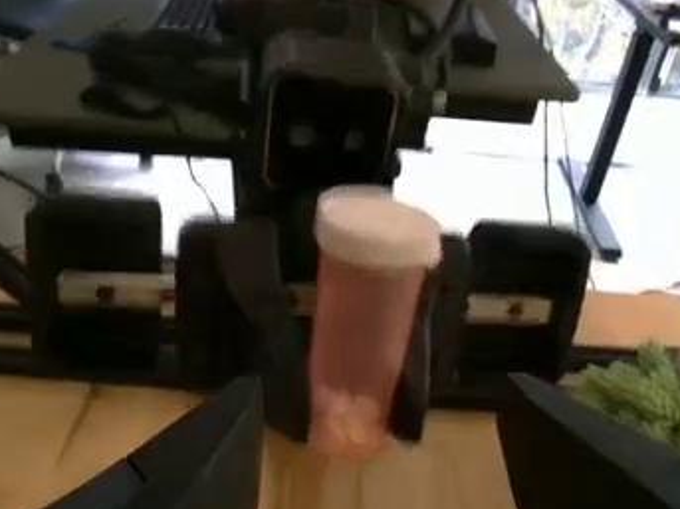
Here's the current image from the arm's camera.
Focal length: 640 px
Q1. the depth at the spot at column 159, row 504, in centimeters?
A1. 6 centimeters

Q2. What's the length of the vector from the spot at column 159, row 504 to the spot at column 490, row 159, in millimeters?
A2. 2956 millimeters

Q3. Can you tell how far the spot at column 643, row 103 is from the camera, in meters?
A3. 3.49 meters

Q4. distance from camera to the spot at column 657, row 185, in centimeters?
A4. 283 centimeters

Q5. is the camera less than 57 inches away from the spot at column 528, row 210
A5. no

